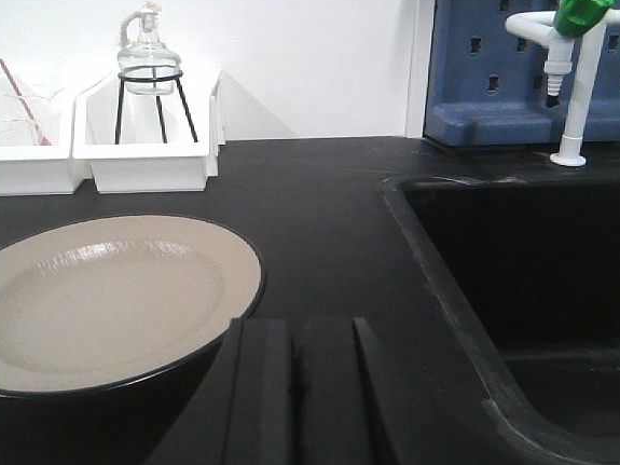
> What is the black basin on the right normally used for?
It is normally used for washing things and draining away water.
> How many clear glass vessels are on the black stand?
Just one.
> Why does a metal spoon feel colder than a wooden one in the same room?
Metal conducts heat away from your hand faster than wood does.
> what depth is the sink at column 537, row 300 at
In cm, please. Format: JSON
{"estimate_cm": 75.2}
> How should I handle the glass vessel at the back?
Gently, with a steady grip, as it may break.
